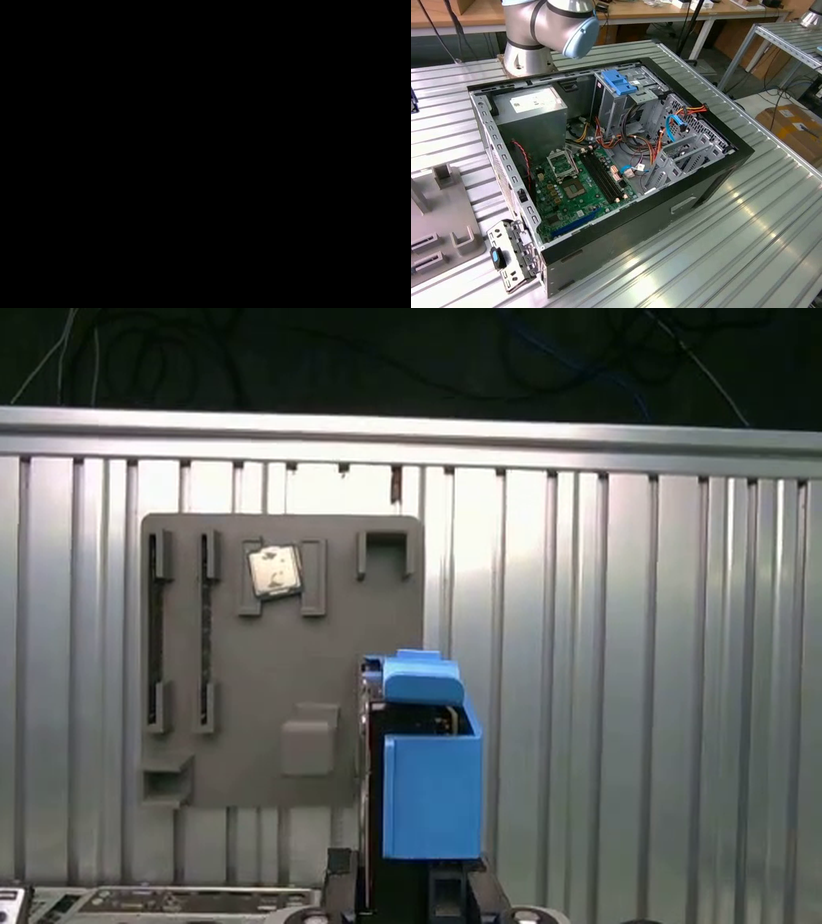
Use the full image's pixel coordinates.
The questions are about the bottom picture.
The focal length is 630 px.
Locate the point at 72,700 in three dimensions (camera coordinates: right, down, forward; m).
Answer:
(-0.255, 0.064, 0.456)

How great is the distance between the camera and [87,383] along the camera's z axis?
4.154ft

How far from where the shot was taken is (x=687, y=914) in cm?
49.3

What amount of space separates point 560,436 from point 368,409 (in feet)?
2.937

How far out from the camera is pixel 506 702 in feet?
1.589

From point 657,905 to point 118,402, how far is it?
1298mm

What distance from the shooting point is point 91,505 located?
1.507 feet

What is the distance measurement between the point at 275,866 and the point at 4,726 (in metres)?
0.230

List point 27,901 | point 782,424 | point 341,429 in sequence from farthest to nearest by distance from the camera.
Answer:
point 782,424, point 341,429, point 27,901

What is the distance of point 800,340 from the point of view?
137.9cm

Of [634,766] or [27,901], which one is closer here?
[27,901]

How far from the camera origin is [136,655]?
1.512ft

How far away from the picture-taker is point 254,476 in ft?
1.545

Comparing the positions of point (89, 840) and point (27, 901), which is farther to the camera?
point (89, 840)

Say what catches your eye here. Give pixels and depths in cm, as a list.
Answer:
- small chip [275, 574]: 45.1 cm
- grey fixture plate [221, 723]: 45.7 cm
- disk [425, 777]: 12.1 cm

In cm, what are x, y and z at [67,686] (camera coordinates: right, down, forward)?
(-25.8, 5.3, 45.6)

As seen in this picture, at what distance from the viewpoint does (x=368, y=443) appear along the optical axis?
48.3 centimetres

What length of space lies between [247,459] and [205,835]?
287 millimetres
